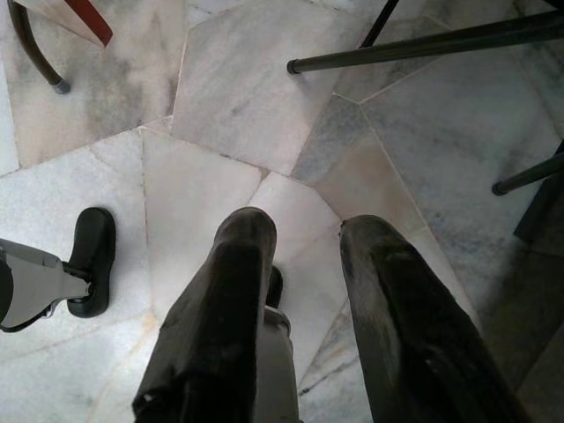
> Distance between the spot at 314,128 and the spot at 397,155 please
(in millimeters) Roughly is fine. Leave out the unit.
162
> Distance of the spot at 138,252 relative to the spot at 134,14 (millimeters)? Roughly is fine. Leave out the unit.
437
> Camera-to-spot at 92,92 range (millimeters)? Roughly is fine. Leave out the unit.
648
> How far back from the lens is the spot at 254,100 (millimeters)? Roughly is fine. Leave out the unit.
651
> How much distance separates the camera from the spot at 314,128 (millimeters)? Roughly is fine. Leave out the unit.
652
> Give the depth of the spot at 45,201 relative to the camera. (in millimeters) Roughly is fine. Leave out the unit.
652
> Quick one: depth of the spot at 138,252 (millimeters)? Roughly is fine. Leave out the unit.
651
